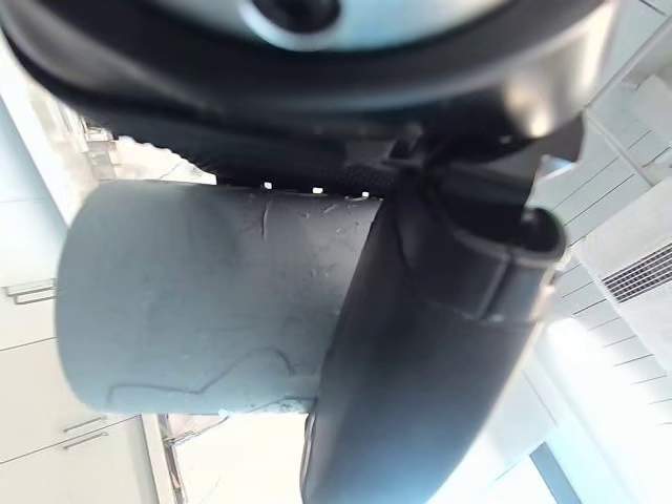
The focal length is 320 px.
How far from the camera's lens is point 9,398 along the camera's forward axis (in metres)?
1.158

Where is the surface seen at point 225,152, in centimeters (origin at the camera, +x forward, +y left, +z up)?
(6.3, 2.5, 2.2)

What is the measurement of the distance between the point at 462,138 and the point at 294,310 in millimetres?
52

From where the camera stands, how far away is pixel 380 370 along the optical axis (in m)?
0.061

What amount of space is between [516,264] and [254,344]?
0.061 m

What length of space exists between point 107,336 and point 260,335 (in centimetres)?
3.7

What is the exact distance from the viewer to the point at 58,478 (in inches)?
43.24

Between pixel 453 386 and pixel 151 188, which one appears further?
pixel 151 188

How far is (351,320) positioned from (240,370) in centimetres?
3.4

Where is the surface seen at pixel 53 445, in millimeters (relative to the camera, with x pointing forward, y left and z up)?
(1139, 1088, -662)

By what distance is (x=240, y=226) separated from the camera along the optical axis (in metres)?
0.080

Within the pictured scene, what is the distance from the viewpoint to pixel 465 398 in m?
0.061

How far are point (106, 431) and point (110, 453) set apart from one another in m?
0.086

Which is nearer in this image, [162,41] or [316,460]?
[162,41]

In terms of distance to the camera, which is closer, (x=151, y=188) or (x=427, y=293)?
(x=427, y=293)

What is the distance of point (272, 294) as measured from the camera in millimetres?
78

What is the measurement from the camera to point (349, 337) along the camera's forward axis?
0.215ft

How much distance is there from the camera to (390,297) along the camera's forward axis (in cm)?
5.7

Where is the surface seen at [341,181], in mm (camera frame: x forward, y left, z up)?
(74, 2, 19)

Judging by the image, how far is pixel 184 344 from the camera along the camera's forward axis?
78 millimetres
